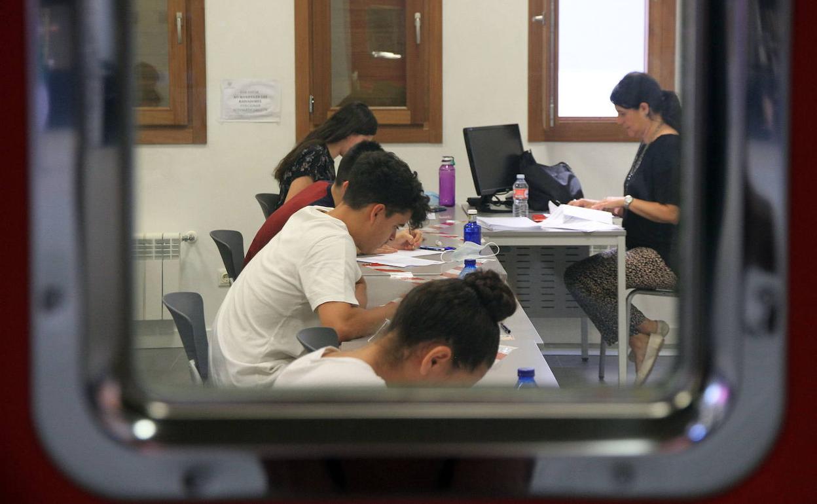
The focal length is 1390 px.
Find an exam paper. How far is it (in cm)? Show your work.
Position in the image: (399, 260)
Edges: (358, 258), (442, 263)
Apparent span = √((442 − 358)² + (263 − 258)²) = 84 px
Real span ≈ 29.2 cm
Distance from the camera = focal length × real span ÷ apparent span = 1390 × 29.2 ÷ 84 = 483.2 cm
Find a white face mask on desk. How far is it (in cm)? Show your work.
Position in the image: (470, 251)
Edges: (440, 256), (498, 247)
Apparent span = √((498 − 440)² + (256 − 247)²) = 59 px
Real span ≈ 21.1 cm
Distance from the camera = focal length × real span ÷ apparent span = 1390 × 21.1 ÷ 59 = 497.1 cm
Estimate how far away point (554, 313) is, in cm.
637.1
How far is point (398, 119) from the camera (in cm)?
639.7
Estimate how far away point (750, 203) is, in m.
2.466
